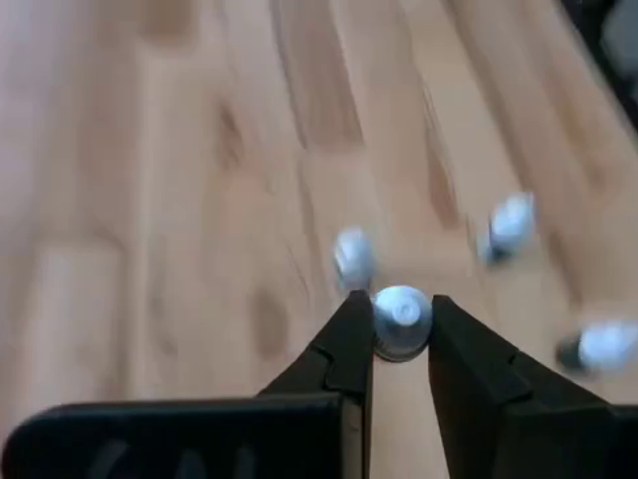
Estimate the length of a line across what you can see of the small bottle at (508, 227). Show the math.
Actual size ~ 2.0 cm
Endpoints: (491, 218), (528, 238)
Size in the image = sqrt((528 - 491)**2 + (238 - 218)**2) = 42 px
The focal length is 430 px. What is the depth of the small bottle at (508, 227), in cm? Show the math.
Depth = focal length * actual size / size in the image = 430 * 2.0 / 42 = 20.5 cm
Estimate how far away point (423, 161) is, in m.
0.261
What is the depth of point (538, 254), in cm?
23.9
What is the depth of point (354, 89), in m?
0.282
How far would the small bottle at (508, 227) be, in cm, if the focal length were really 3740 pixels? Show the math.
Depth = focal length * actual size / size in the image = 3740 * 2.0 / 42 = 178.1 cm
